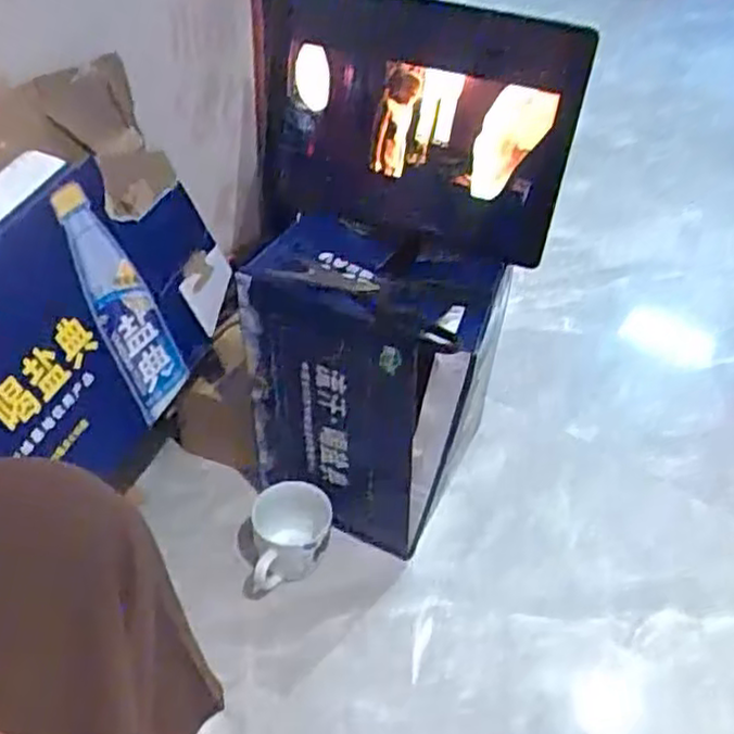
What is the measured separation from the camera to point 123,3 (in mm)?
795

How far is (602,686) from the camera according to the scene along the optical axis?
2.611ft

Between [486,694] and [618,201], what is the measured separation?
48.67 inches

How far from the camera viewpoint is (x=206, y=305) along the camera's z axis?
88.7cm

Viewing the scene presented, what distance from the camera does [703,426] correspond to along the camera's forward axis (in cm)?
113.2

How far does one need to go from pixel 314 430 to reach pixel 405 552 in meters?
0.19

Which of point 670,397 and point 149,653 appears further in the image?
point 670,397

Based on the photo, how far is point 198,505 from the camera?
94.4cm

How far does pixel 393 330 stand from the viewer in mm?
681

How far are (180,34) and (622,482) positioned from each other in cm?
74.3

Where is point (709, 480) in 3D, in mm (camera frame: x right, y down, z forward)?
(449, 149, 1030)

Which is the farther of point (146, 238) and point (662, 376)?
point (662, 376)

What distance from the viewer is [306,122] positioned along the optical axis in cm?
80.2

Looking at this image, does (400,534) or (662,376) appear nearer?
(400,534)

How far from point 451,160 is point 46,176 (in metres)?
0.38

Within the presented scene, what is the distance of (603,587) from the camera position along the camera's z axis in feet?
2.92

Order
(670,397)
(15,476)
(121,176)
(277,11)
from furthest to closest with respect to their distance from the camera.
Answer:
1. (670,397)
2. (277,11)
3. (121,176)
4. (15,476)

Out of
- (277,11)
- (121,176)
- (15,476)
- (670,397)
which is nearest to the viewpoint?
(15,476)

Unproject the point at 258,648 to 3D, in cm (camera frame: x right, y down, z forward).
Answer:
(-11.1, 29.0, 80.9)

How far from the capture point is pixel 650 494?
1.00 meters

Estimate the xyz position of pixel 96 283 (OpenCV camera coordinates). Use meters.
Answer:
(-0.248, -0.076, 0.721)

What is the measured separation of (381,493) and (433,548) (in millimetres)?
118

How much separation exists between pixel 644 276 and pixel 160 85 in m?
0.98
